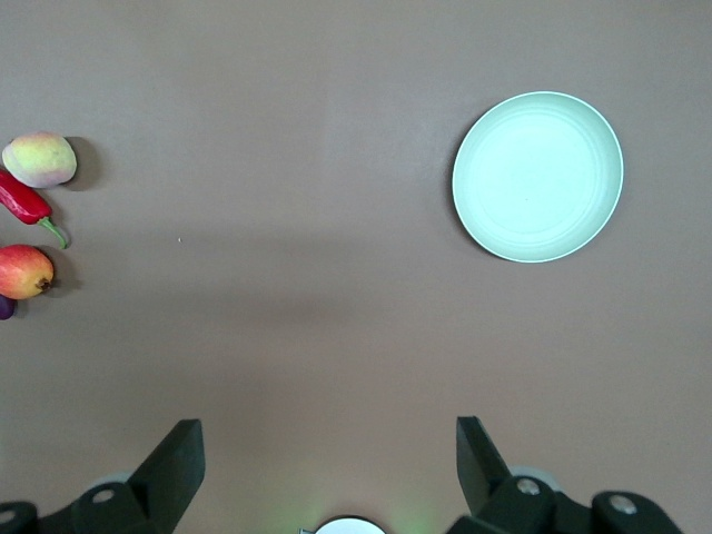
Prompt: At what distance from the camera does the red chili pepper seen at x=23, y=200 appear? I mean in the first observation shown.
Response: From the lens, the red chili pepper seen at x=23, y=200 is about 61.0 cm away.

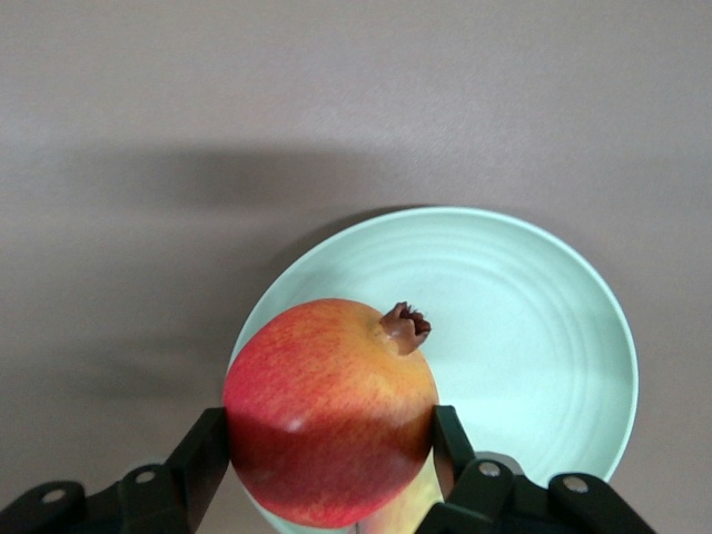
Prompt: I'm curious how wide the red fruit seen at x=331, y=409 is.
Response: Width-wise, the red fruit seen at x=331, y=409 comes in at 7.1 cm.

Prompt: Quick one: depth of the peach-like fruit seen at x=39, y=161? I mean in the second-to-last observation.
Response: Looking through the camera, the peach-like fruit seen at x=39, y=161 is about 57.1 cm away.

